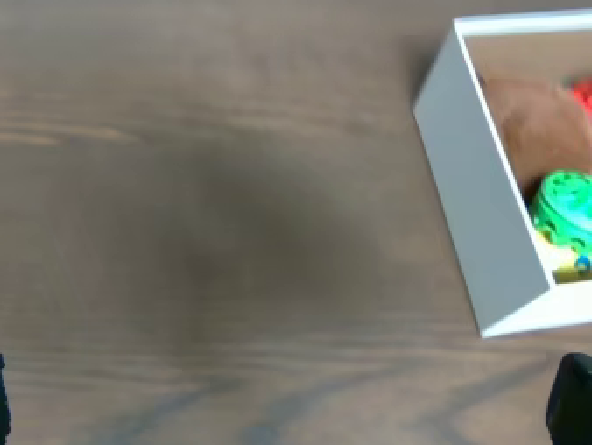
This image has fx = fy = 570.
**Question:** Along the direction of approach, how far does the green ridged toy lie ahead of the tips?
A) 3 inches
B) 6 inches
C) 9 inches
D) 4 inches
**Answer:** C)

**Question:** How far laterally do the gripper fingers have to travel to be aligned with the green ridged toy?
A) 7 inches to the right
B) 7 inches to the left
**Answer:** A)

**Question:** I need the approach-axis distance from the fingertips to the brown plush.
A) 11 inches
B) 22 inches
**Answer:** A)

**Question:** Which way is the brown plush from the fingertips, left or right, and how far?
A) 7 inches to the right
B) 7 inches to the left
**Answer:** A)

